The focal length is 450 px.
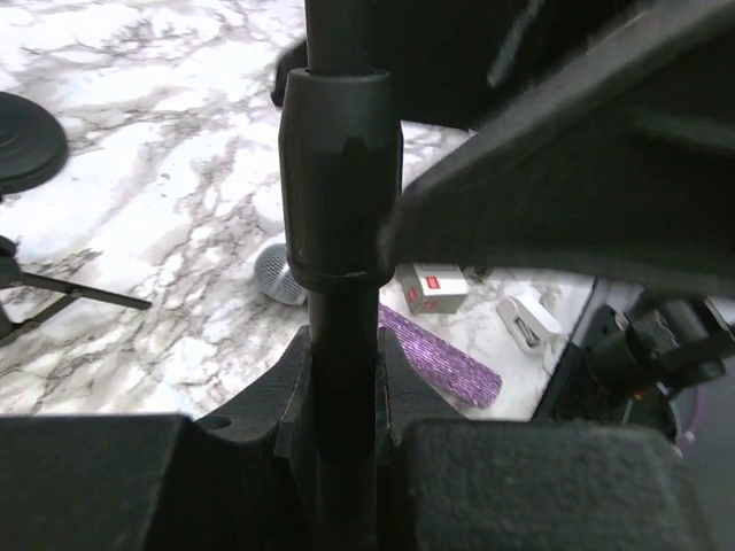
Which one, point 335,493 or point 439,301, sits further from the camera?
point 439,301

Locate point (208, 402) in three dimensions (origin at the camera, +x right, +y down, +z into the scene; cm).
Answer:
(-12.2, 9.1, 33.5)

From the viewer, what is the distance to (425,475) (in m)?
0.032

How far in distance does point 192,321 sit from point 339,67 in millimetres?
328

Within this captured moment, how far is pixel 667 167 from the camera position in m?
0.064

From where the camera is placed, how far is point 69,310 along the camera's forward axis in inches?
13.16

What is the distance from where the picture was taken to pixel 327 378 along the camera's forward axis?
0.325 ft

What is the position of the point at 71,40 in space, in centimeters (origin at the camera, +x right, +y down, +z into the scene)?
(-32.5, -26.1, 48.3)

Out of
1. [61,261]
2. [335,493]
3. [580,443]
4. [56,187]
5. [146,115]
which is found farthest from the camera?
[146,115]

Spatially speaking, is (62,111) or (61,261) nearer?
(61,261)

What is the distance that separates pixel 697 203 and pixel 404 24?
79 mm

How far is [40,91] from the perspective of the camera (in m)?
0.432

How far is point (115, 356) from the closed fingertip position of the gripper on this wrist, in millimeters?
258

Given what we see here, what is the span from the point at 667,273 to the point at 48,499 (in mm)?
86

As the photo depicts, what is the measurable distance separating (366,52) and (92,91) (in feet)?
1.634

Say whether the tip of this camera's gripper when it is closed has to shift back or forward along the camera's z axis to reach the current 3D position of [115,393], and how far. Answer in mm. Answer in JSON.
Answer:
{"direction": "forward", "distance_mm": 167}

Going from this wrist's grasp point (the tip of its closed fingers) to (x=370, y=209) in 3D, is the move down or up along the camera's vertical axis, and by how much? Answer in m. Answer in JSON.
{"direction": "up", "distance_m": 0.032}

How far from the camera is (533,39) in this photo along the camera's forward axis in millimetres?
128

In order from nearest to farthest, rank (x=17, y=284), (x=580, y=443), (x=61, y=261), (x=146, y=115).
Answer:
(x=580, y=443)
(x=17, y=284)
(x=61, y=261)
(x=146, y=115)

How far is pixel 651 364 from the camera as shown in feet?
1.378

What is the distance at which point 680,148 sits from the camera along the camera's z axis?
62 mm

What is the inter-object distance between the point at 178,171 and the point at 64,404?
0.238 meters

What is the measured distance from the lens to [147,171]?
427 mm

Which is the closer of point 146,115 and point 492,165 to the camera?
point 492,165

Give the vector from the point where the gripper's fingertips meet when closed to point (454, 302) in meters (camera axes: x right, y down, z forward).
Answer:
(0.090, 0.003, 0.303)

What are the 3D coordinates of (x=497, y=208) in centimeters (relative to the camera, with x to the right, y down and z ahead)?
(1.7, -1.0, 6.1)

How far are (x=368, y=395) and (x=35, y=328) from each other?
1.074 feet
